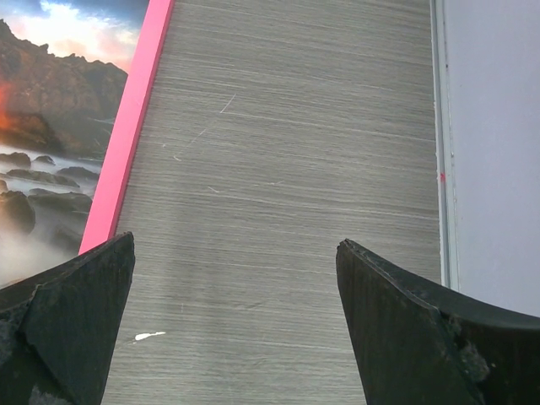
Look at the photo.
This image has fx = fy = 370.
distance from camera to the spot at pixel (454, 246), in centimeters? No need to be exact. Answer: About 40 cm.
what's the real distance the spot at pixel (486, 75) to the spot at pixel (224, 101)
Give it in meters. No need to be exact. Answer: About 0.28 m.
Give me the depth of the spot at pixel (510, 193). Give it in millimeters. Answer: About 365 mm.
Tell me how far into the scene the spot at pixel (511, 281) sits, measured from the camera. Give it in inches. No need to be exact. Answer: About 14 in.
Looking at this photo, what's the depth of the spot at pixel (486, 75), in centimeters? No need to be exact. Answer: About 41 cm.
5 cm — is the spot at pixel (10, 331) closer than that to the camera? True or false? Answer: False.
